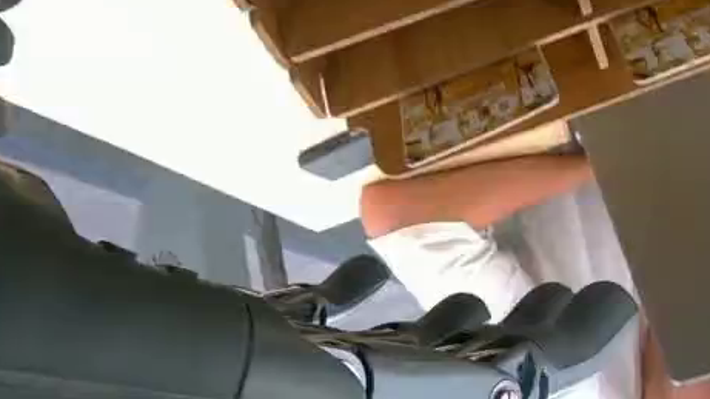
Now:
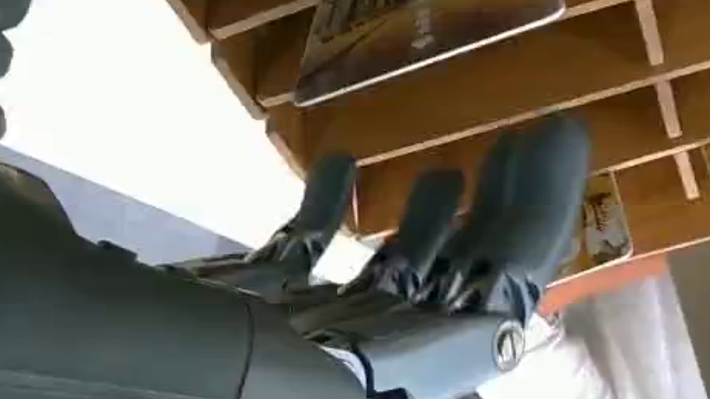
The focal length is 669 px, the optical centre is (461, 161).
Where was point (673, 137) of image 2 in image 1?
[586, 14]
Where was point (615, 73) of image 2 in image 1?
out of view
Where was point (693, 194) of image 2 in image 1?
[604, 64]
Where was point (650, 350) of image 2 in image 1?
[575, 254]
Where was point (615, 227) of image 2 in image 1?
[543, 82]
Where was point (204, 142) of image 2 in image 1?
[154, 72]
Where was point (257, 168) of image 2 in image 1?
[205, 97]
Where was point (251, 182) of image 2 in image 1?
[199, 112]
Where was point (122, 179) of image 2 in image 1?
[74, 113]
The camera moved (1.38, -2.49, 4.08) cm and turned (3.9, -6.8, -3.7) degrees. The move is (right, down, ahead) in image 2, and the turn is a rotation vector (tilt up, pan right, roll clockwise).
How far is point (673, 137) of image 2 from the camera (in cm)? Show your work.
Same point in image 1: (586, 14)
Lens distortion: small
Without the rotation = (586, 14) rotated by (-3.9, 6.8, 3.7) degrees = (676, 68)
Parallax in y = 68 − 137 = -69 px
Pixels from centre = 68 − 161 = -93 px
Depth = (focal length × move down − pixels from centre × move ahead) / parallax = (669 × (-2.49) − (-93) × 4.08) / (-69) = (-1665.81 − (-379.44)) / (-69) = -1286.37 / (-69) = 18.6 cm
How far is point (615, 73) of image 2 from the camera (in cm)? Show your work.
Same point in image 1: out of view, so can't triangulate
Depth ≈ 16.8 cm
